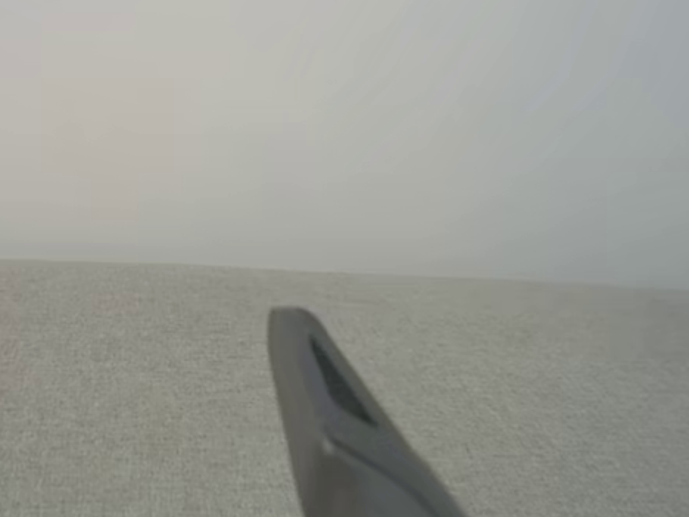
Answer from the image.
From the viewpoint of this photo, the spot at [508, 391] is 36.9 centimetres away.
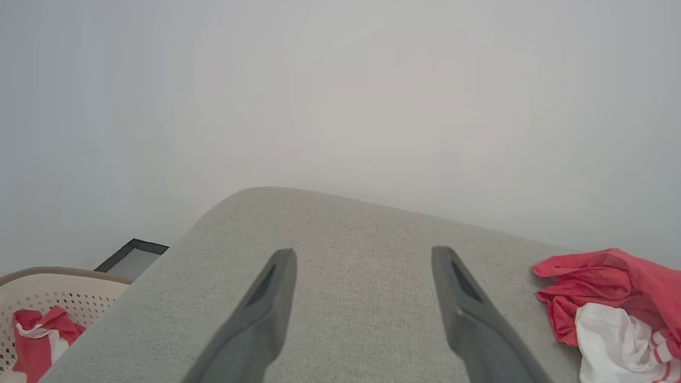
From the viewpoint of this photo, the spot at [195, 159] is 70.9 centimetres away.
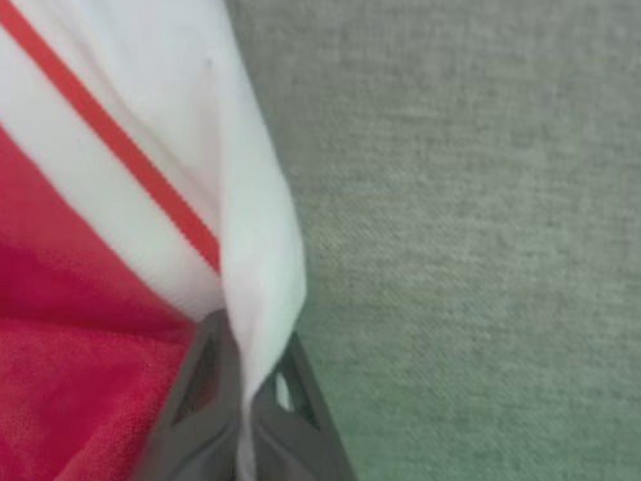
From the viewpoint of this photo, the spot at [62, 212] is 9.3 centimetres away.
